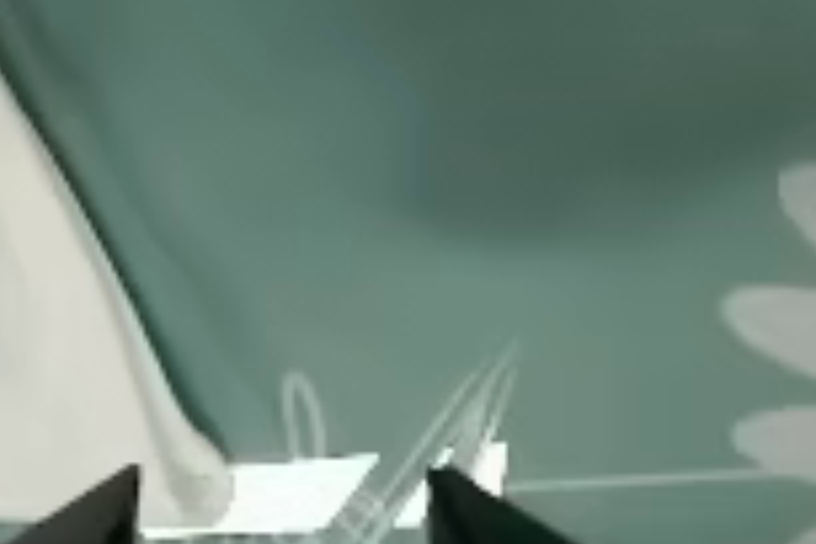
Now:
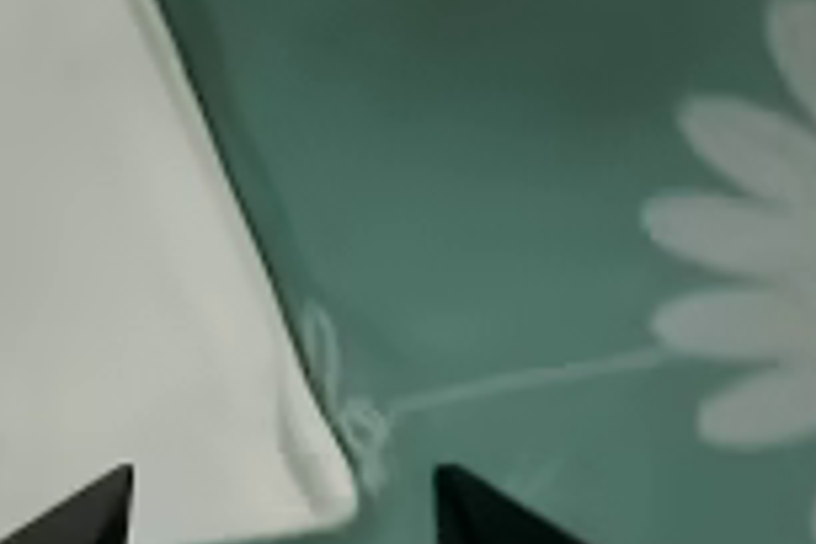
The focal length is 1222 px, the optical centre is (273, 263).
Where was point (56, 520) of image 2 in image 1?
on the gripper
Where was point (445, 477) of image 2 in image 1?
on the gripper
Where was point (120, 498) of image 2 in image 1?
on the gripper
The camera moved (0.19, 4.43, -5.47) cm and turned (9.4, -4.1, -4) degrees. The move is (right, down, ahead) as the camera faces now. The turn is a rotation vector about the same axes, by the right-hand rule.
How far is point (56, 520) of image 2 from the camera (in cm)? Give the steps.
Match in image 1: it moves with the camera, so can't triangulate
Estimated depth ≈ 16.8 cm
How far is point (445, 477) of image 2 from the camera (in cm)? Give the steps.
Match in image 1: it moves with the camera, so can't triangulate
Estimated depth ≈ 19.2 cm
